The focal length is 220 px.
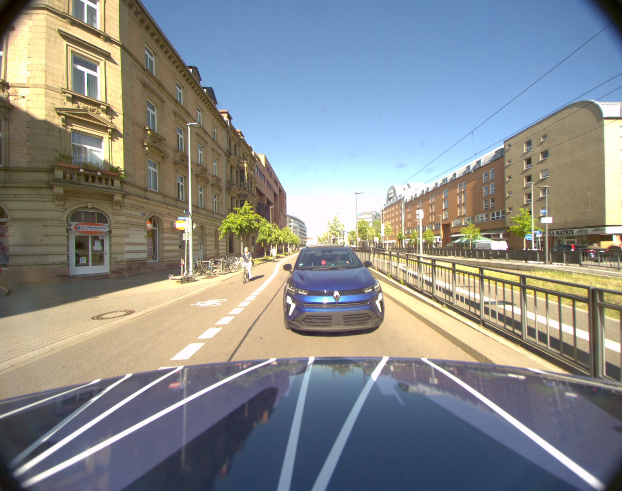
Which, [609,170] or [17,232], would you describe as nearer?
[17,232]

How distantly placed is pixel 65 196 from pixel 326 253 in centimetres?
1327

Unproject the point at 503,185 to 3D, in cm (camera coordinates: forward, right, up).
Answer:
(3934, 3449, 1131)

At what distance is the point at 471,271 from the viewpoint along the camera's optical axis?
40.3ft

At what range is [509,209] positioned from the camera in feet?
124

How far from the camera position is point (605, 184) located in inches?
992

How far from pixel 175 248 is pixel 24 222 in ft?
23.1

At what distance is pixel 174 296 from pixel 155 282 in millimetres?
4127

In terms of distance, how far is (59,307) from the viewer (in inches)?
270

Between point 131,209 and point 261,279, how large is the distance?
8.48 meters

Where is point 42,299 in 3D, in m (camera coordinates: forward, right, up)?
(7.83, -9.65, -1.86)

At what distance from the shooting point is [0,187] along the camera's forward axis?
951cm

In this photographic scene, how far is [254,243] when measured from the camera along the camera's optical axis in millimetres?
37311

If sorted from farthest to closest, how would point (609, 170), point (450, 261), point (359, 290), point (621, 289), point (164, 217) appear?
point (609, 170) → point (450, 261) → point (164, 217) → point (621, 289) → point (359, 290)

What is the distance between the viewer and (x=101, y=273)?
11.5m

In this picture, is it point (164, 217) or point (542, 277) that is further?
point (164, 217)

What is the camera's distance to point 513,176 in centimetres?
3655

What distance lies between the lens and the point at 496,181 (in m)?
40.9

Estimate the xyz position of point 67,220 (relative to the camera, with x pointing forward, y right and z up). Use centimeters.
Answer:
(1050, -1175, 133)

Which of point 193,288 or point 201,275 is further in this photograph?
point 201,275

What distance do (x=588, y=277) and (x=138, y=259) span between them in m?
22.1

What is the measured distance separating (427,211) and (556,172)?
119ft

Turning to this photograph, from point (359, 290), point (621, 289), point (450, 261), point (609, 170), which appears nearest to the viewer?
point (359, 290)
